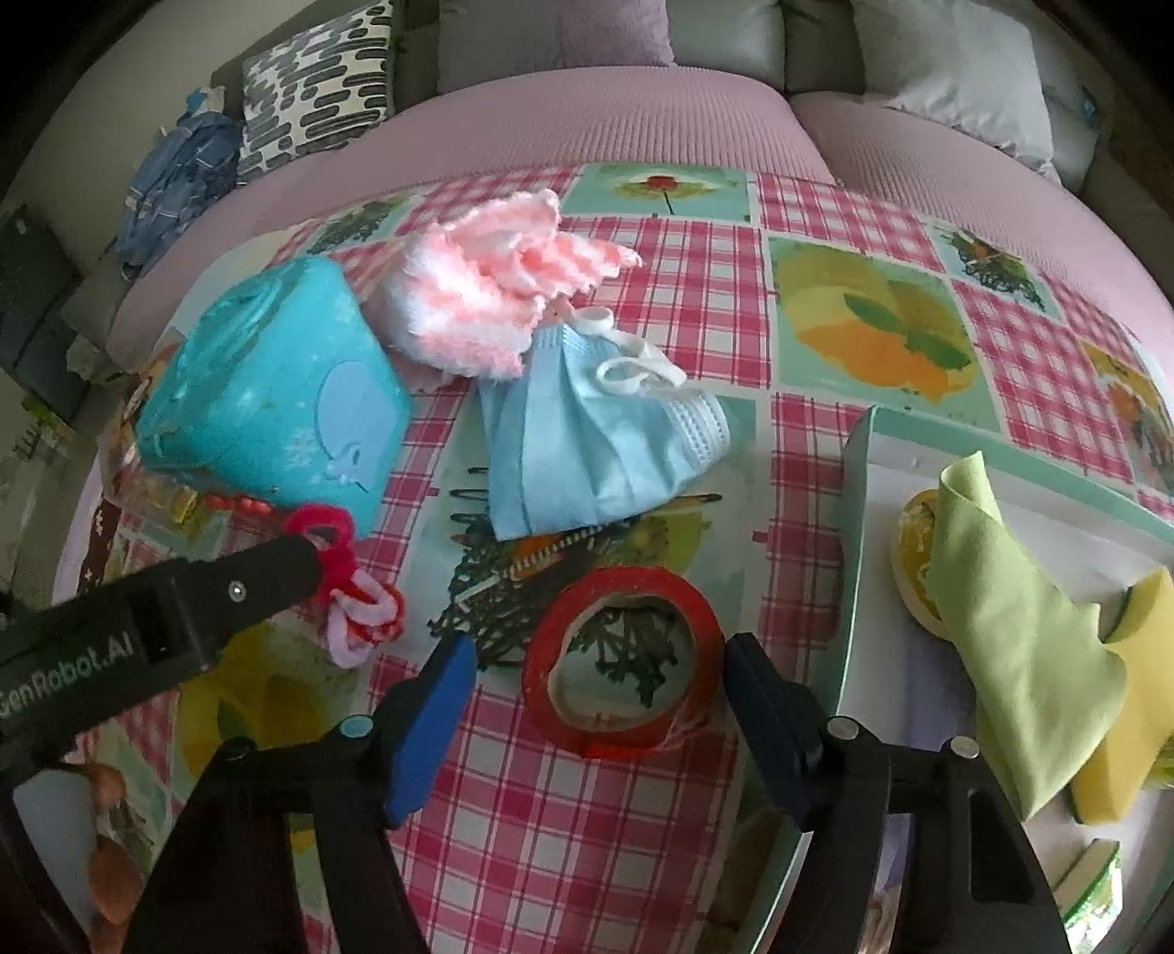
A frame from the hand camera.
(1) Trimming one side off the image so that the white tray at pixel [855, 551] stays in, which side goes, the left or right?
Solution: left
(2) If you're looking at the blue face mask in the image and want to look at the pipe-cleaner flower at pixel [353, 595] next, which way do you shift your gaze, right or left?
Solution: left
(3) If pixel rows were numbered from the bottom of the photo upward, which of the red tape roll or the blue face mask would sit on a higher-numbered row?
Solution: the blue face mask
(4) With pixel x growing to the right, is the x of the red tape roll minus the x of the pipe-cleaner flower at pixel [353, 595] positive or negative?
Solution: positive
